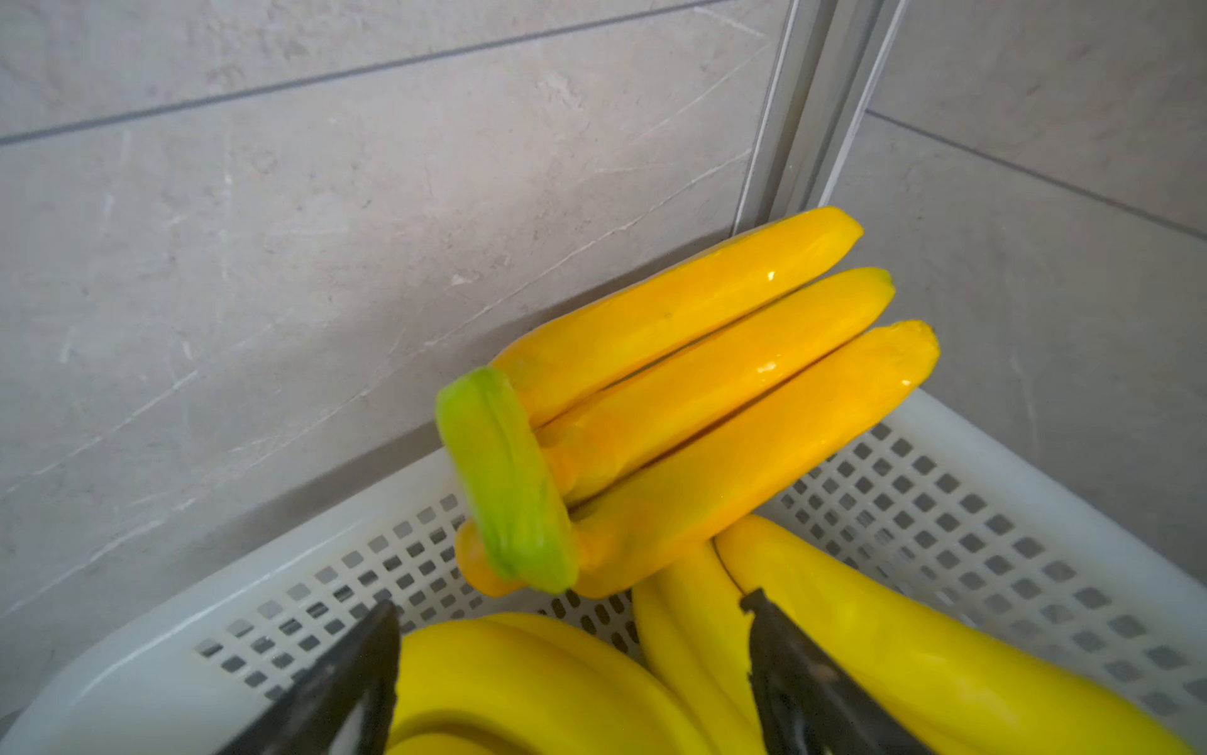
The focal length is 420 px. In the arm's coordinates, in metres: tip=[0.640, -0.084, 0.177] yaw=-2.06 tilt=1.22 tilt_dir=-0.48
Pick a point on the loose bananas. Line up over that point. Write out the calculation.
Loose bananas: pixel (522, 680)
Where the gripper would land: (589, 683)
Offset right in the picture ~ -0.023 m
Offset up in the picture ~ 0.000 m
Picture right, in the arm's axes = (cos(yaw), sin(yaw)) = (cos(-2.06), sin(-2.06)) = (-0.470, -0.883)
Picture up, in the arm's axes = (-sin(yaw), cos(yaw)) = (0.883, -0.470)
Move = offset right * picture right + offset up * picture up = -0.023 * (-0.470, -0.883) + 0.000 * (0.883, -0.470) = (0.011, 0.020) m
Target = tip + move = (0.640, -0.084) + (0.011, 0.020) = (0.651, -0.064) m
Length of the move = sqrt(0.011**2 + 0.020**2) = 0.023 m
Lined up before moving (within 0.02 m)? 0.023 >= 0.02, so no
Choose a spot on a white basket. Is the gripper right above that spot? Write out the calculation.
White basket: pixel (980, 484)
Where the gripper would land: (589, 683)
Offset right in the picture ~ 0.166 m
Offset up in the picture ~ 0.065 m
Picture right, in the arm's axes = (cos(yaw), sin(yaw)) = (cos(-2.06), sin(-2.06)) = (-0.470, -0.883)
Picture up, in the arm's axes = (-sin(yaw), cos(yaw)) = (0.883, -0.470)
Move = offset right * picture right + offset up * picture up = 0.166 * (-0.470, -0.883) + 0.065 * (0.883, -0.470) = (-0.021, -0.177) m
Target = tip + move = (0.640, -0.084) + (-0.021, -0.177) = (0.619, -0.261) m
Length of the move = sqrt((-0.021)**2 + (-0.177)**2) = 0.178 m
Lined up (within 0.02 m)? 0.178 >= 0.02, so no
